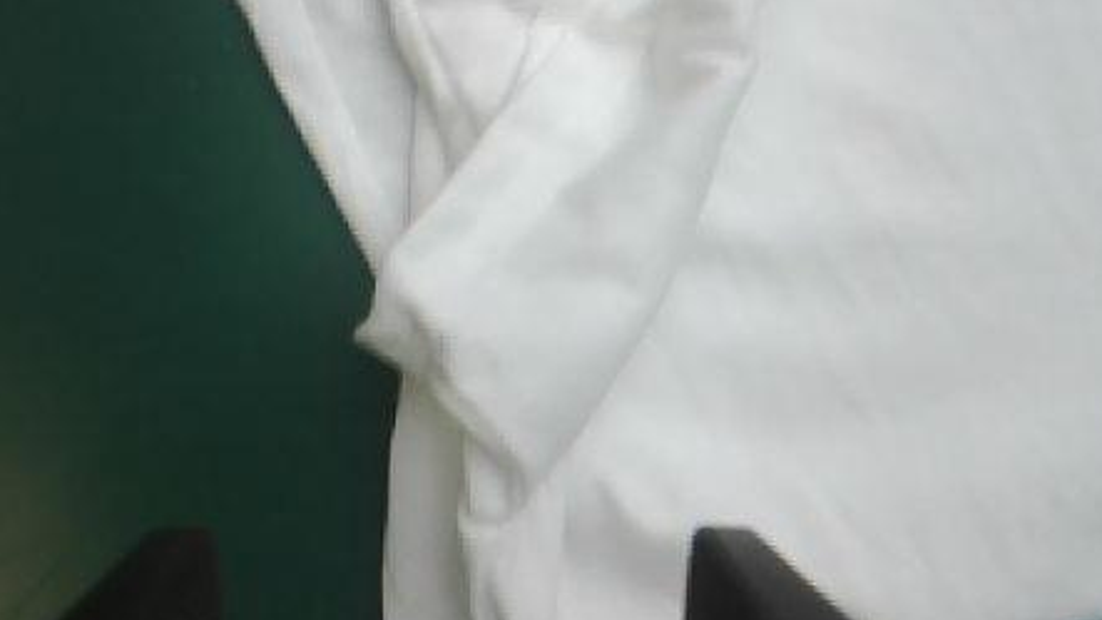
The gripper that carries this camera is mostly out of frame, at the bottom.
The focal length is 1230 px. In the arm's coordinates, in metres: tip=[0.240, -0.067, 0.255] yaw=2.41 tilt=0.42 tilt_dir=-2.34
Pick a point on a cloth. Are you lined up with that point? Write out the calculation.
Cloth: at (774, 118)
Where the gripper would land: (444, 467)
Offset right in the image ≈ 0.082 m
Offset up in the image ≈ 0.081 m
Image right, in the arm's axes = (cos(yaw), sin(yaw)) = (cos(2.41), sin(2.41)) = (-0.744, 0.668)
Image up, in the arm's axes = (-sin(yaw), cos(yaw)) = (-0.668, -0.744)
Move = offset right · image right + offset up · image up = 0.082 · (-0.744, 0.668) + 0.081 · (-0.668, -0.744) = (-0.115, -0.005) m
New position = tip + move = (0.240, -0.067) + (-0.115, -0.005) = (0.125, -0.072) m
Distance to move = √((-0.115)² + (-0.005)²) = 0.115 m
Lined up (within 0.02 m)? 0.115 ≥ 0.02, so no
